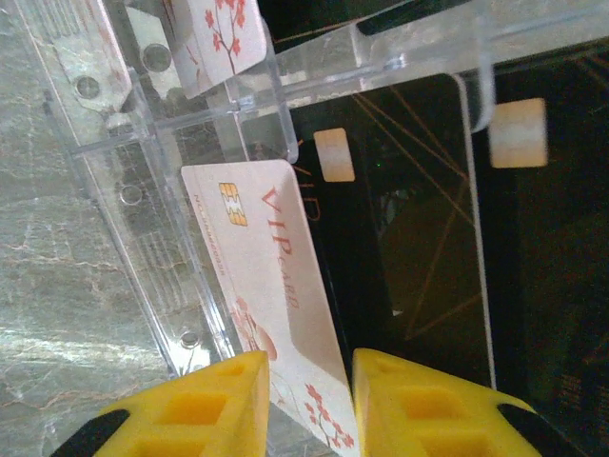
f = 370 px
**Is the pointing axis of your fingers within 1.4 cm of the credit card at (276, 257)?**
no

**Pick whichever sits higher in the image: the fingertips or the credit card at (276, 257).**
the credit card at (276, 257)

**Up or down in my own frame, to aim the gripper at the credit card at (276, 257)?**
up

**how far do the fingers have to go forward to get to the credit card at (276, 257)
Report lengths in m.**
0.007

